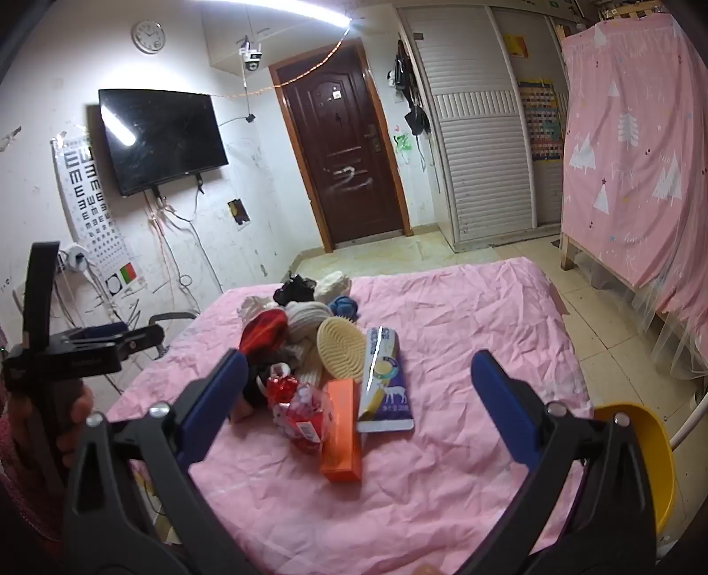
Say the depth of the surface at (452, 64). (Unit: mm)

Around 1388 mm.

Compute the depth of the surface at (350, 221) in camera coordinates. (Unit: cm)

The surface at (350, 221) sits about 267.9 cm away.

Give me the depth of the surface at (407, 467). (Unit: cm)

Its depth is about 15.8 cm.

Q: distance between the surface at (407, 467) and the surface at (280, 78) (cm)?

About 286.7 cm.

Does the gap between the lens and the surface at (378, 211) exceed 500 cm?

No.

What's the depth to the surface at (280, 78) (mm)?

The surface at (280, 78) sits about 2000 mm away.

